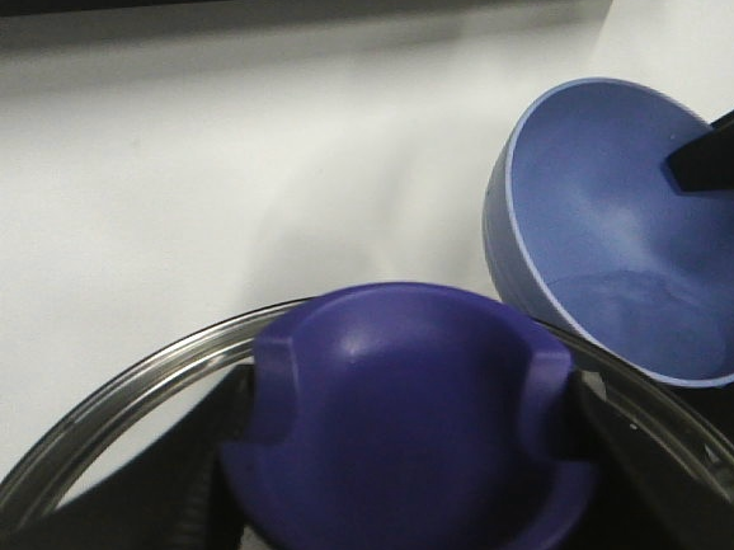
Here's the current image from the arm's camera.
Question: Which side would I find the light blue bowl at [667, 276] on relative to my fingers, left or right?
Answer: Should be right.

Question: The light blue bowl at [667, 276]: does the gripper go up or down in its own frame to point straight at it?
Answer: Shift down.

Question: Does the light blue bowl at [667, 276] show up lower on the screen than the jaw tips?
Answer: No.

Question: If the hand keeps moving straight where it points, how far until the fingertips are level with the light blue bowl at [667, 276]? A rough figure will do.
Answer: About 19 cm.

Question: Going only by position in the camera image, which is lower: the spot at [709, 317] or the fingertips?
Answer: In the camera image, the fingertips appear lower than the spot at [709, 317].

